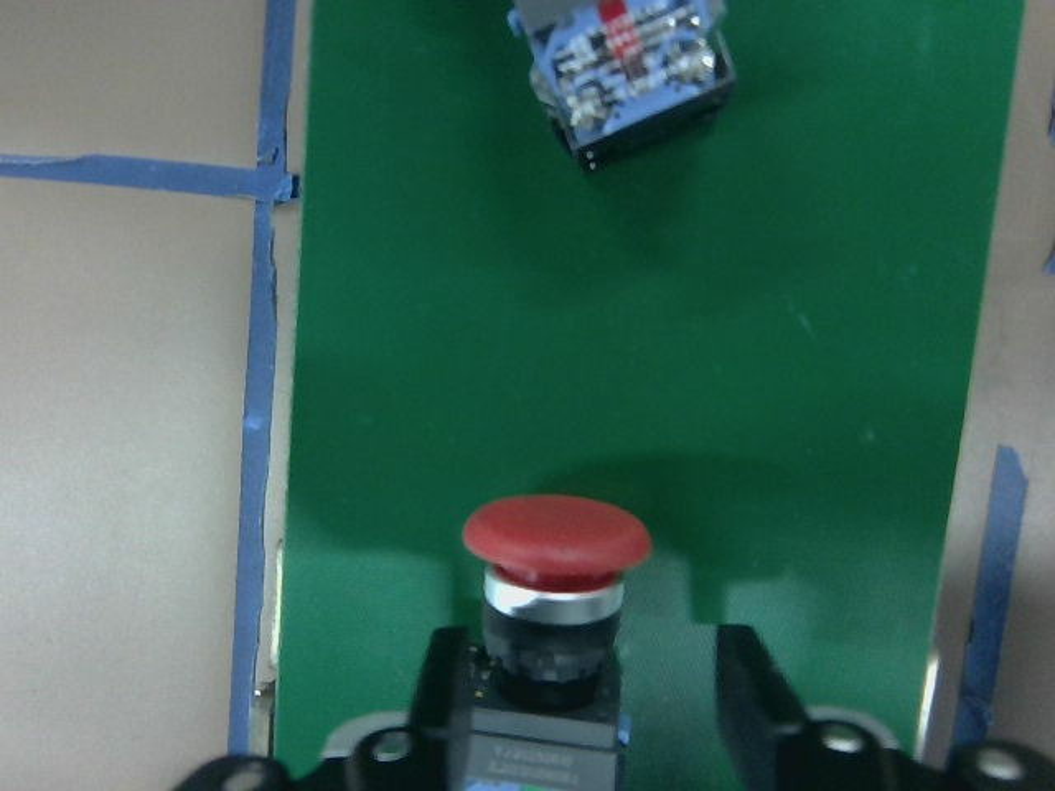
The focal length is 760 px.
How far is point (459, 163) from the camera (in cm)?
17.6
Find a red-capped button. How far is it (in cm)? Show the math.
Location: (551, 542)
Opposite edges: (465, 542), (650, 542)
Span in the image = 650 - 465 = 185 px
True span ~ 3.7 cm
Depth = focal length * true span / span in the image = 760 * 3.7 / 185 = 15.2 cm
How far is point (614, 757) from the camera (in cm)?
14.1
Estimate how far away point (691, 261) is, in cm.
17.0
